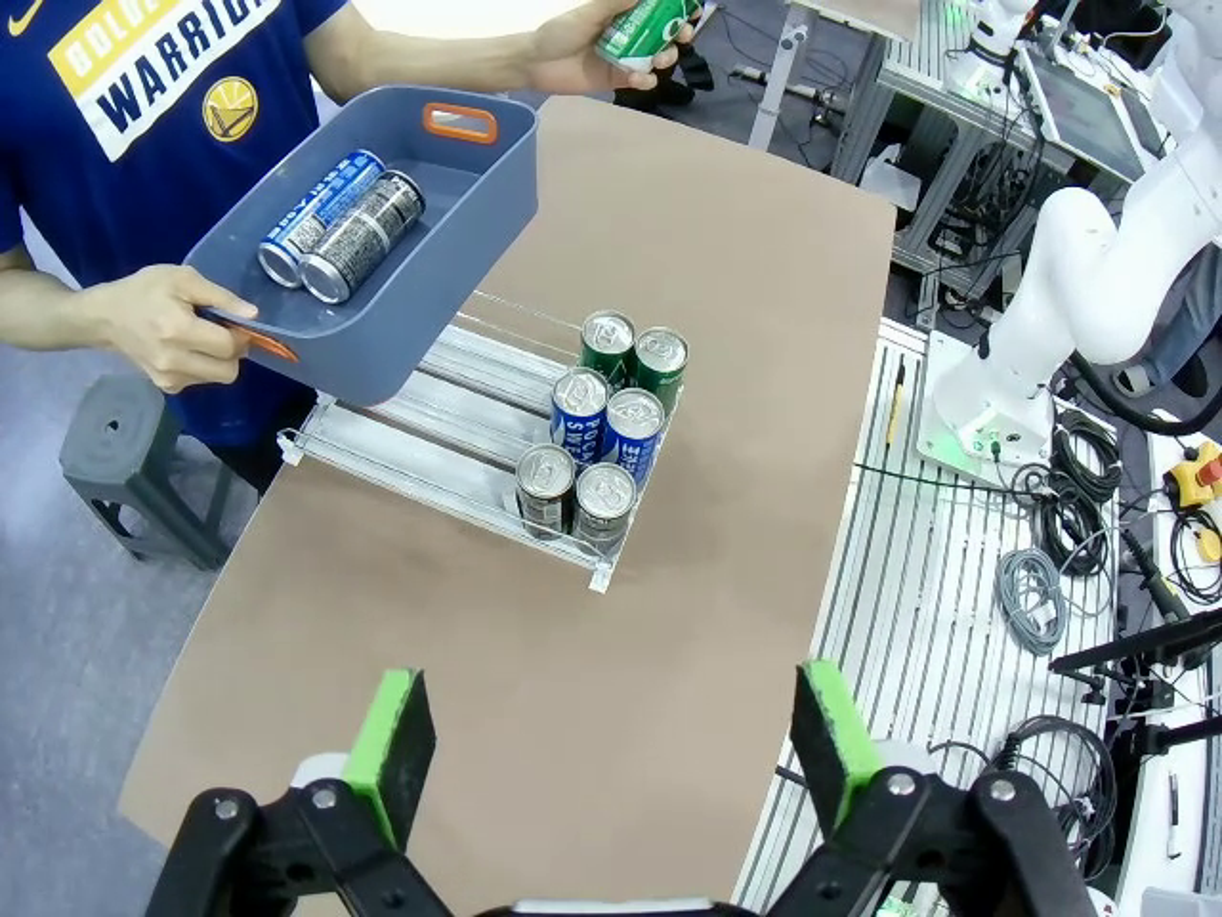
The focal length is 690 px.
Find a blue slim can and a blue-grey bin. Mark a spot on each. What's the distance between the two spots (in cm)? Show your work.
Blue slim can: at (634, 411), depth ≈ 60.3 cm
Blue-grey bin: at (464, 144), depth ≈ 56.4 cm
Gap across the image ≈ 28.6 cm
Depth gap = 60.3 - 56.4 = 3.9 cm
Total distance = √(gap across the image² + depth gap²) = √(28.6² + 3.9²) = 28.9 cm
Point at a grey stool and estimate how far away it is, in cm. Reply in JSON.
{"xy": [117, 453], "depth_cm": 116.1}
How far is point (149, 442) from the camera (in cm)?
118.2
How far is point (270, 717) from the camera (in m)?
0.582
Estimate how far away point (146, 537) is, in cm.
144.6
